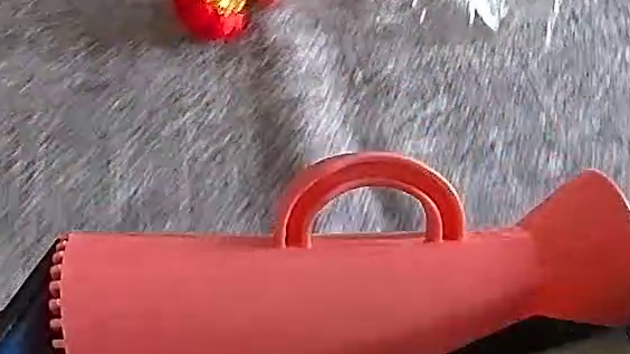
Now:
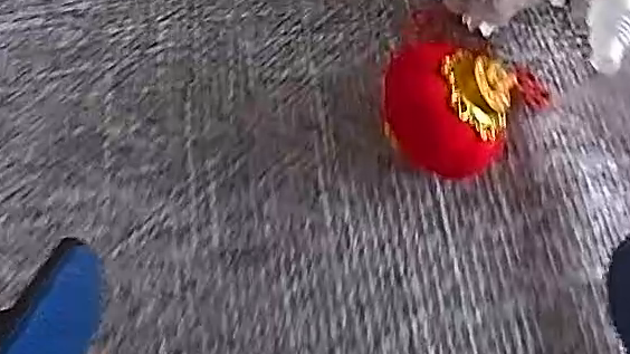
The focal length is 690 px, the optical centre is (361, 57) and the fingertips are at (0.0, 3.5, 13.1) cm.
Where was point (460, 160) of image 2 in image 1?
[208, 28]
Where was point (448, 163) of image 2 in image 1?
[200, 30]
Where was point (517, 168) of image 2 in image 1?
[256, 39]
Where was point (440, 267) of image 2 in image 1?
[203, 90]
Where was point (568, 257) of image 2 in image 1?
[277, 84]
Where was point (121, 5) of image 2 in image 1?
out of view
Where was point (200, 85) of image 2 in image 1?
[81, 7]
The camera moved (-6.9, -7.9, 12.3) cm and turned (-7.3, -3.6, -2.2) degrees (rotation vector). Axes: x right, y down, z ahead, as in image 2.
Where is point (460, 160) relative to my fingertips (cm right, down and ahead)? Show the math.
Same point in image 1: (208, 28)
Lens distortion: small
Corrected for the turn = (208, 28) rotated by (7.3, 3.6, 2.2) degrees = (254, -65)
Parallax in y = -65 - 160 = -225 px
Pixels from centre = -65 - 57 = -122 px
Depth = (focal length * move down - pixels from centre * move ahead) / parallax = (690 * (-7.9) - (-122) * 12.3) / (-225) = (-5451 - (-1500.6)) / (-225) = -3950.4 / (-225) = 17.6 cm
Right of the camera = (x - centre x) * depth / focal length = (460 - 361) * 17.6 / 690 = 2.5 cm
Down from the camera = (y - centre y) * depth / focal length = (160 - 57) * 17.6 / 690 = 2.6 cm
From the fingertips = (right, down, depth) - fingertips = (2.5, 2.6, 17.6) - (0.0, 3.5, 13.1) = (2.5, -0.9, 4.5) cm
Between the fingers? no
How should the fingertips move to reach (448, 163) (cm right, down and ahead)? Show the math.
Same point in image 1: (200, 30)
Lens distortion: small
Corrected for the turn = (200, 30) rotated by (7.3, 3.6, 2.2) degrees = (246, -63)
Parallax in y = -63 - 163 = -226 px
Pixels from centre = -63 - 57 = -120 px
Depth = (focal length * move down - pixels from centre * move ahead) / parallax = (690 * (-7.9) - (-120) * 12.3) / (-226) = (-5451 - (-1476)) / (-226) = -3975 / (-226) = 17.6 cm
Right of the camera = (x - centre x) * depth / focal length = (448 - 361) * 17.6 / 690 = 2.2 cm
Down from the camera = (y - centre y) * depth / focal length = (163 - 57) * 17.6 / 690 = 2.7 cm
From the fingertips = (right, down, depth) - fingertips = (2.2, 2.7, 17.6) - (0.0, 3.5, 13.1) = (2.2, -0.8, 4.5) cm
Between the fingers? no
